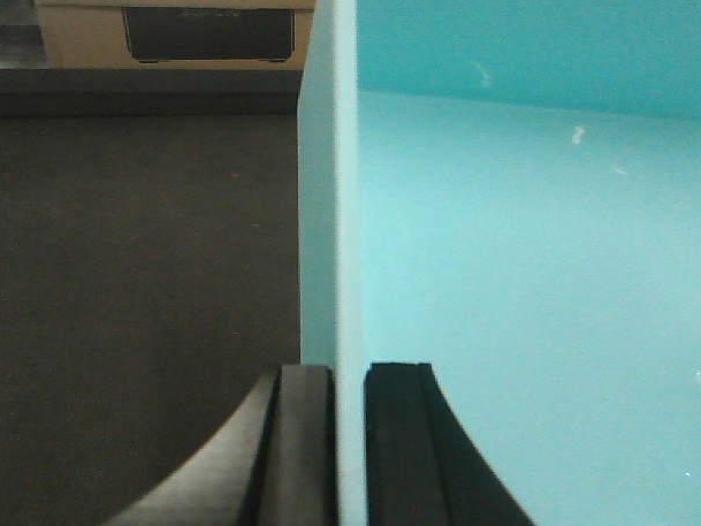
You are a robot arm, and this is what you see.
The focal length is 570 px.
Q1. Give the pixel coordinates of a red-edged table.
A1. Can't see any red-edged table

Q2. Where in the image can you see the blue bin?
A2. (535,277)

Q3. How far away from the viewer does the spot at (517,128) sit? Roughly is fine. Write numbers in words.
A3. Two hundred forty-nine millimetres

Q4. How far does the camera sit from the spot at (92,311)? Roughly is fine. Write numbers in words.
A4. Six hundred thirty-two millimetres

